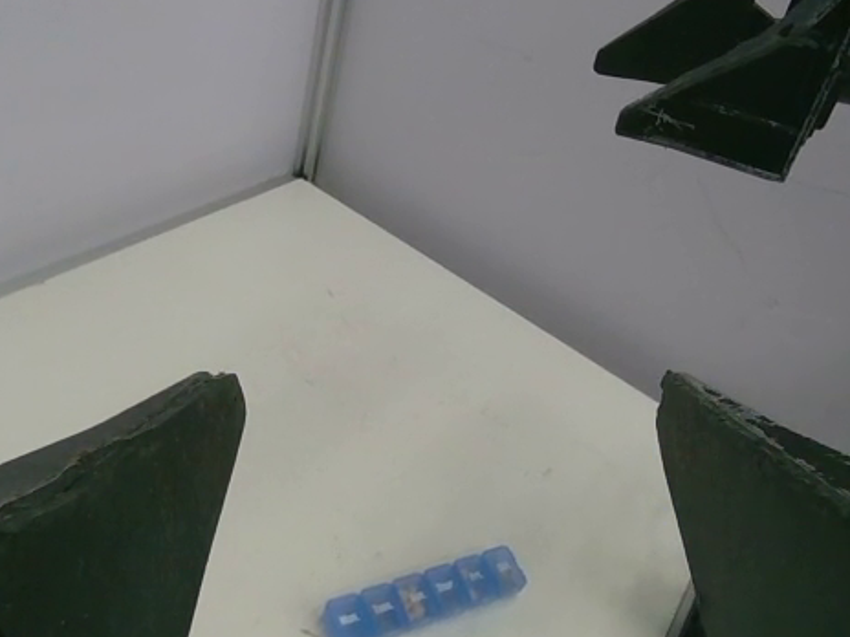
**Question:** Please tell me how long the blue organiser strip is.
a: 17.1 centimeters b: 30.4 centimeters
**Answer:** a

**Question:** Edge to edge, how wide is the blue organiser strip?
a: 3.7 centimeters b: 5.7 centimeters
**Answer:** a

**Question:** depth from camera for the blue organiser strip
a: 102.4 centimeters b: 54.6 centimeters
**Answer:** b

